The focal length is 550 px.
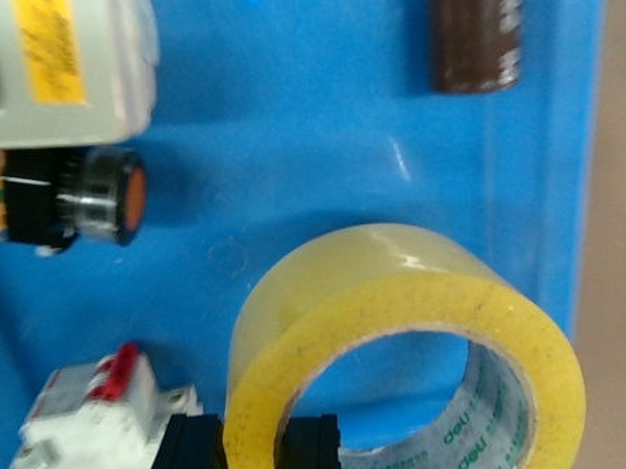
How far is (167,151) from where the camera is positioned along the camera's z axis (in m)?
0.20

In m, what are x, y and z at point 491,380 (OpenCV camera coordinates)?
(0.054, 0.045, 0.168)

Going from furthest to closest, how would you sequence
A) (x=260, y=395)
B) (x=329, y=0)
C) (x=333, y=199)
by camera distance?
1. (x=333, y=199)
2. (x=329, y=0)
3. (x=260, y=395)

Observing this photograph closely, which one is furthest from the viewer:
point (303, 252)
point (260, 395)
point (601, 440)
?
point (601, 440)

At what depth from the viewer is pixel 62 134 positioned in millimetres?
150

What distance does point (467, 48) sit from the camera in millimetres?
176

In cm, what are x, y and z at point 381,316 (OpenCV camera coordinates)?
(1.6, 1.9, 12.6)

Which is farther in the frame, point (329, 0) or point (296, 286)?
point (329, 0)

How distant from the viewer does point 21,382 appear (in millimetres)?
236

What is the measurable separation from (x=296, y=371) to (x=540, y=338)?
0.06 m

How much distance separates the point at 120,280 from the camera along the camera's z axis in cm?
22.6

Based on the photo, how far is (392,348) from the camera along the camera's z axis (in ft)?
0.82

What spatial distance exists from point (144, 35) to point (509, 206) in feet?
0.47

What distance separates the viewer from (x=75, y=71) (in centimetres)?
14.2

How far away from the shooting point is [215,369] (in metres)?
0.25

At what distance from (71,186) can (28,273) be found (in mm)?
65

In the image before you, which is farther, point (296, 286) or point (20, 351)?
point (20, 351)

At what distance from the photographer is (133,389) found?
224 mm

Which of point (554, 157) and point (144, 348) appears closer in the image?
point (554, 157)

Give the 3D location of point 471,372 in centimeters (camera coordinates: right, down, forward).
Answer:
(5.3, 4.7, 18.6)

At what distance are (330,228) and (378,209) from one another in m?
0.02

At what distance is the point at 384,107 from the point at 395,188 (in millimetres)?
32
